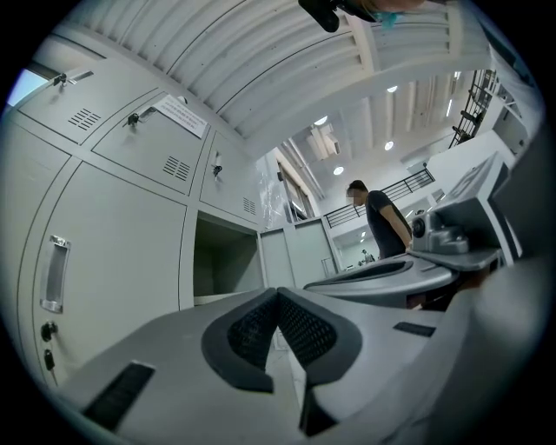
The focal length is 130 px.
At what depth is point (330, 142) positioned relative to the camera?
4208 mm

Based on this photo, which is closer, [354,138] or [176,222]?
[176,222]

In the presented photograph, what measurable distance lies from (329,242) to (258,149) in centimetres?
146.8

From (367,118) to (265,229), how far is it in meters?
5.72

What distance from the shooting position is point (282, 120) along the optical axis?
1219 mm

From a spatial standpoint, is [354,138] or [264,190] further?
[354,138]

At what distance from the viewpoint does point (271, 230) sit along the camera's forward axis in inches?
19.11

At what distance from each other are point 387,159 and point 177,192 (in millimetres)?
7517

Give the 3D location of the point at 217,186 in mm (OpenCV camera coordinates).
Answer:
(-196, -115, 395)

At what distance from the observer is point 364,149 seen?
14.948 ft

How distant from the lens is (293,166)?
14.829 feet

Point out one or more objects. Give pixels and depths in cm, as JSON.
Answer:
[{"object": "open locker", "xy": [222, 262], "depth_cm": 63.3}]

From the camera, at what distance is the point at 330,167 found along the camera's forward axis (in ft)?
17.09

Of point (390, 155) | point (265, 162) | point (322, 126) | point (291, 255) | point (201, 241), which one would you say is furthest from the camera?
point (390, 155)

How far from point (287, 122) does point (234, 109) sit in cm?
62.4

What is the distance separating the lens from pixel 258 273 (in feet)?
1.63

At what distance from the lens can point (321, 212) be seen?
19.672 feet

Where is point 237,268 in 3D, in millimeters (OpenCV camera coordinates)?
(-185, 212, 565)
